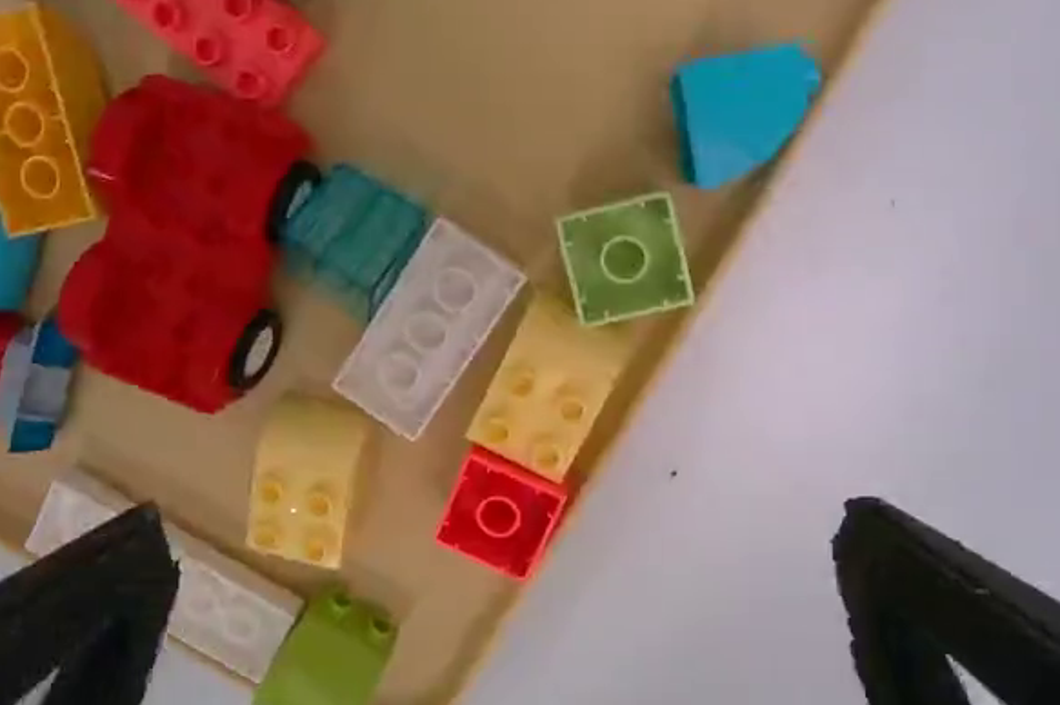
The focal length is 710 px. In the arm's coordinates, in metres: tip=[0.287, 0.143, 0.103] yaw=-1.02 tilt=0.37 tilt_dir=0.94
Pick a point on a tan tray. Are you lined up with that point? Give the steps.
Tan tray: at (510, 22)
Where the gripper would land: (562, 353)
Gap right in the picture ≈ -0.017 m
Gap up in the picture ≈ 0.097 m
Picture right, in the arm's axes = (cos(yaw), sin(yaw)) = (cos(-1.02), sin(-1.02)) = (0.523, -0.852)
Picture up, in the arm's axes = (-sin(yaw), cos(yaw)) = (0.852, 0.523)
Move = gap right * picture right + gap up * picture up = -0.017 * (0.523, -0.852) + 0.097 * (0.852, 0.523) = (0.074, 0.065) m
Target = tip + move = (0.287, 0.143) + (0.074, 0.065) = (0.361, 0.208) m
Length of the move = sqrt(0.074^2 + 0.065^2) = 0.098 m
Lined up (within 0.02 m)? 0.098 >= 0.02, so no
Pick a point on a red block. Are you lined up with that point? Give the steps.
Red block: at (506, 511)
Where the gripper would land: (562, 353)
Gap right in the picture ≈ -0.017 m
Gap up in the picture ≈ -0.048 m
Picture right, in the arm's axes = (cos(yaw), sin(yaw)) = (cos(-1.02), sin(-1.02)) = (0.523, -0.852)
Picture up, in the arm's axes = (-sin(yaw), cos(yaw)) = (0.852, 0.523)
Move = gap right * picture right + gap up * picture up = -0.017 * (0.523, -0.852) + (-0.048) * (0.852, 0.523) = (-0.050, -0.011) m
Target = tip + move = (0.287, 0.143) + (-0.050, -0.011) = (0.237, 0.132) m
Length of the move = sqrt((-0.050)^2 + (-0.011)^2) = 0.051 m
Lined up (within 0.02 m)? 0.051 >= 0.02, so no
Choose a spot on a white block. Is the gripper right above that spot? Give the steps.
White block: at (457, 286)
Where the gripper would land: (562, 353)
Gap right in the picture ≈ -0.033 m
Gap up in the picture ≈ 0.019 m
Picture right, in the arm's axes = (cos(yaw), sin(yaw)) = (cos(-1.02), sin(-1.02)) = (0.523, -0.852)
Picture up, in the arm's axes = (-sin(yaw), cos(yaw)) = (0.852, 0.523)
Move = gap right * picture right + gap up * picture up = -0.033 * (0.523, -0.852) + 0.019 * (0.852, 0.523) = (-0.001, 0.038) m
Target = tip + move = (0.287, 0.143) + (-0.001, 0.038) = (0.286, 0.181) m
Length of the move = sqrt((-0.001)^2 + 0.038^2) = 0.038 m
Lined up (within 0.02 m)? 0.038 >= 0.02, so no
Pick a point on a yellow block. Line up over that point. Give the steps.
Yellow block: at (28, 71)
Where the gripper would land: (562, 353)
Gap right in the picture ≈ -0.161 m
Gap up in the picture ≈ 0.085 m
Picture right, in the arm's axes = (cos(yaw), sin(yaw)) = (cos(-1.02), sin(-1.02)) = (0.523, -0.852)
Picture up, in the arm's axes = (-sin(yaw), cos(yaw)) = (0.852, 0.523)
Move = gap right * picture right + gap up * picture up = -0.161 * (0.523, -0.852) + 0.085 * (0.852, 0.523) = (-0.012, 0.182) m
Target = tip + move = (0.287, 0.143) + (-0.012, 0.182) = (0.275, 0.325) m
Length of the move = sqrt((-0.012)^2 + 0.182^2) = 0.182 m
Lined up before moving (within 0.02 m)? 0.182 >= 0.02, so no
